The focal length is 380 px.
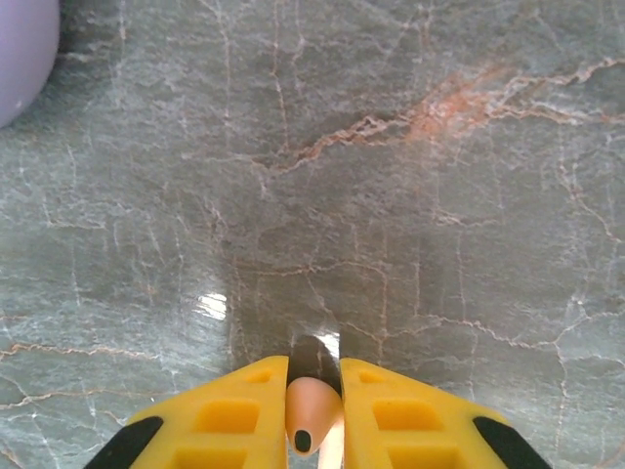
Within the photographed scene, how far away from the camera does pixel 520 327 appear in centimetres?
8.8

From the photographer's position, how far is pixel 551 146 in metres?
0.074

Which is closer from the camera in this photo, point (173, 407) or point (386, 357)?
point (173, 407)

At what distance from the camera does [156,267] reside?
86mm

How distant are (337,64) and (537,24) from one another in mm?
36

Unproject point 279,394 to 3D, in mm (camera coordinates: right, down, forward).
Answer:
(-7, 30, 71)

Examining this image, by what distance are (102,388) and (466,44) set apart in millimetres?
115

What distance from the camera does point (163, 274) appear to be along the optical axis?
0.283ft

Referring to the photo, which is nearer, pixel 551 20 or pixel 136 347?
pixel 551 20

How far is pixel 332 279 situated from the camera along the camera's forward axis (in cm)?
8.5

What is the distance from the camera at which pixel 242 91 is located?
0.073 m

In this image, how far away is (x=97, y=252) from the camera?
0.085 metres

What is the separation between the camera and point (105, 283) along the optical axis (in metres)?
0.088

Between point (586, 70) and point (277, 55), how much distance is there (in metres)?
0.057

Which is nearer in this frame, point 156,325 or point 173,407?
point 173,407

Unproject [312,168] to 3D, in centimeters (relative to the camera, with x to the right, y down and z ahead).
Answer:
(-0.1, -1.3, 7.7)

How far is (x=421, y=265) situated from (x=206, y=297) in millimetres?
49

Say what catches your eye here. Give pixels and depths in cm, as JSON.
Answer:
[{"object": "pink earbud", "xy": [312, 416], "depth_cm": 8.1}]
